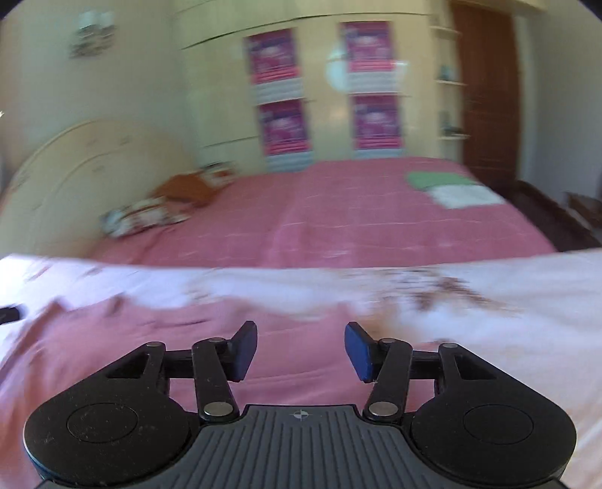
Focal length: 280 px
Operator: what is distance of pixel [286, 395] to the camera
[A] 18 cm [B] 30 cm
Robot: [A] 18 cm
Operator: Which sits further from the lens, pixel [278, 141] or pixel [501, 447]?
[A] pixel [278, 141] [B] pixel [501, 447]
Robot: [A] pixel [278, 141]
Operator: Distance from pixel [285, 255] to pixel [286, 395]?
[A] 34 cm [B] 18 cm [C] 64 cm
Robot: [C] 64 cm
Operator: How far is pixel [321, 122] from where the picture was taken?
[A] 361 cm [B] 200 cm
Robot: [B] 200 cm
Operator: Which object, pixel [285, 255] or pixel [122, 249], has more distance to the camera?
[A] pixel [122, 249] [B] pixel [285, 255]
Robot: [A] pixel [122, 249]
